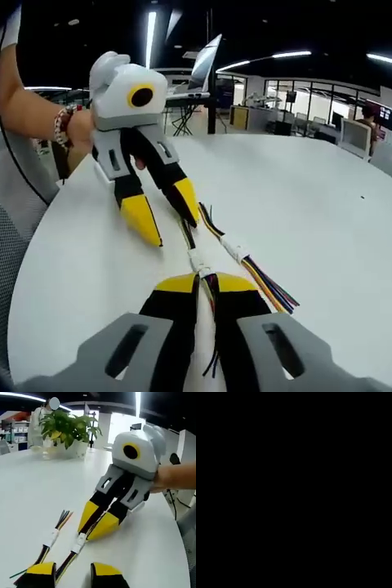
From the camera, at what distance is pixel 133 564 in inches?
5.45

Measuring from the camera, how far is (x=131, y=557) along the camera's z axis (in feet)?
0.49

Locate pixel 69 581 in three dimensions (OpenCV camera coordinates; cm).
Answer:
(-2.8, 10.1, 9.9)

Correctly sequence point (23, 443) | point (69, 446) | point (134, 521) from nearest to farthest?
point (134, 521)
point (69, 446)
point (23, 443)

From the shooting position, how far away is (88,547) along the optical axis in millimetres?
153

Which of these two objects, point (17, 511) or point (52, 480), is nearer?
point (17, 511)

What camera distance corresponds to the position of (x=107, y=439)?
4.79m

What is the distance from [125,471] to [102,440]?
510.3 cm

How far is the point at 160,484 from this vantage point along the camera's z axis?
8.42 inches

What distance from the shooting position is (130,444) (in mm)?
154

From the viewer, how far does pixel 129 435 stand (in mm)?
152

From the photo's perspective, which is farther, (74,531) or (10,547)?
(74,531)

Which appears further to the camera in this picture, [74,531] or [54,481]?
[54,481]

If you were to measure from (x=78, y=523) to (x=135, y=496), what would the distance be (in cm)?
10.4

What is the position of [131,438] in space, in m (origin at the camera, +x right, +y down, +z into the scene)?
(0.049, -0.073, 0.150)

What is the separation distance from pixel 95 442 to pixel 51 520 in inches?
202.68

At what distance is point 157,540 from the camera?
0.20m

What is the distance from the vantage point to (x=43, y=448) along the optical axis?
0.67 metres

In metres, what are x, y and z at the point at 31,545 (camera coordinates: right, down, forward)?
(-0.088, 0.074, 0.128)

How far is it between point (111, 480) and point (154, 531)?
0.464 feet

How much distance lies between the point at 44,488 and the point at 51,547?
195 millimetres

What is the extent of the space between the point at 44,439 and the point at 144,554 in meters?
0.80

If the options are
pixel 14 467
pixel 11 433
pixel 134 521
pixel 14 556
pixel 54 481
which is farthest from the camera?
pixel 11 433
